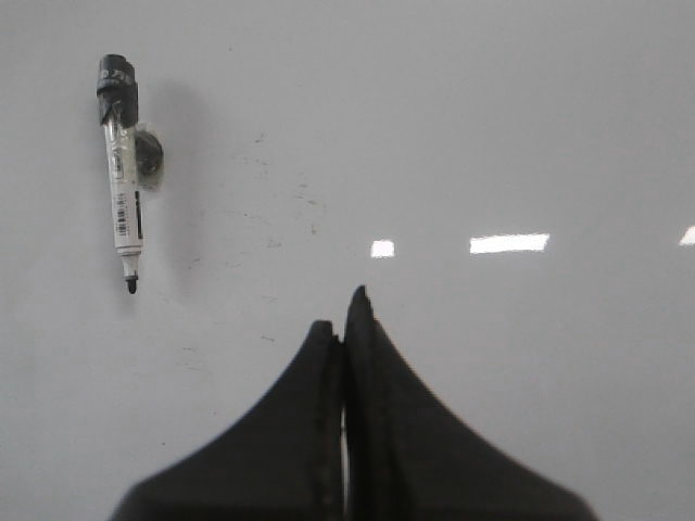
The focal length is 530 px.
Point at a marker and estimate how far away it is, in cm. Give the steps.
Location: (116, 87)
Endpoints: (115, 54), (124, 277)
Size in pixels = √((124 − 115)² + (277 − 54)²) = 223 px
Real size ≈ 13.3 cm
Distance = focal length × real size ÷ size in pixels = 530 × 13.3 ÷ 223 = 31.6 cm
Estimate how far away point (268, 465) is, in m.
0.064
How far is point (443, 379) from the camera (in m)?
0.325
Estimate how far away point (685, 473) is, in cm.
31.9
